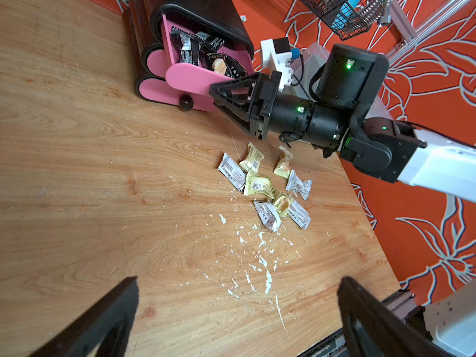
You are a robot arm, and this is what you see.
- How much further along its pointing direction must the tool tip go to reach the level of the black packet at pixel (185, 40) in mm? Roughly is fine. Just the number.
= 320
- I need to know whether the white packet at pixel (229, 168) is less than 100 millimeters from the hand's fingertips.
= nope
- how much to move the arm left or right and up or down so it lines up with the black packet at pixel (185, 40)
Use mm. Roughly is fine. Just the number. Use signs: + is right and down.
= [-82, -120]
